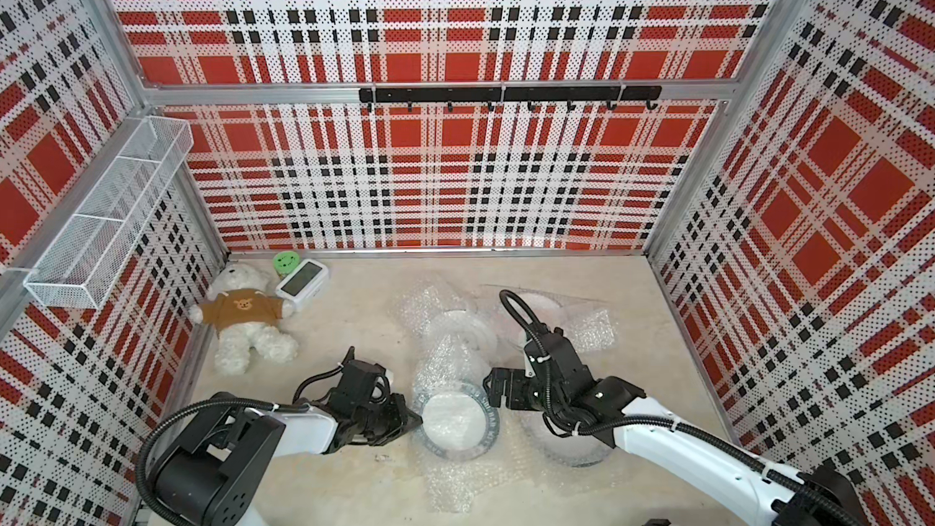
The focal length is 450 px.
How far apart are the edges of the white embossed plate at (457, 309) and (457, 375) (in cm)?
18.0
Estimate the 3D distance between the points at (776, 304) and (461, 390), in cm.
61.7
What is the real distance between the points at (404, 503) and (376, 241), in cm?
70.3
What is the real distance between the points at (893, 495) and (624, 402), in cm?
44.4
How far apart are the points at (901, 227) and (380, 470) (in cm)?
89.0
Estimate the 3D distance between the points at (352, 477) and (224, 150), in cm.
76.7
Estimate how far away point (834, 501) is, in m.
0.413
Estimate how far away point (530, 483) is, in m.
0.853
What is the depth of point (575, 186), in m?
1.136
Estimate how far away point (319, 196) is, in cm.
115.4
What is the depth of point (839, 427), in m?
0.727
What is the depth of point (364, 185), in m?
1.126
